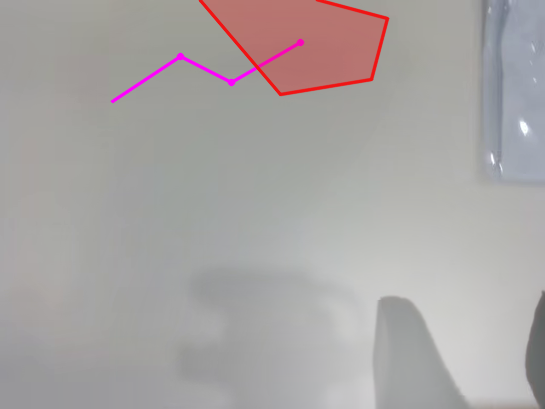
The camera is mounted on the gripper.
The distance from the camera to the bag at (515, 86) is 46.8 centimetres.
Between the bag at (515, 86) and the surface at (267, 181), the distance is 23.5 centimetres.
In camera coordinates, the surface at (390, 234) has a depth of 45.1 centimetres.
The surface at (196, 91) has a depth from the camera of 47.6 centimetres.
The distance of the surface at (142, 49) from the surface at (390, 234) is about 28.1 centimetres.
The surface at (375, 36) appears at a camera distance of 48.0 centimetres.
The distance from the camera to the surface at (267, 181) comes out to 46.1 centimetres.
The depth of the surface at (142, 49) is 48.4 centimetres.
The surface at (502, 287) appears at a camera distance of 44.1 centimetres.
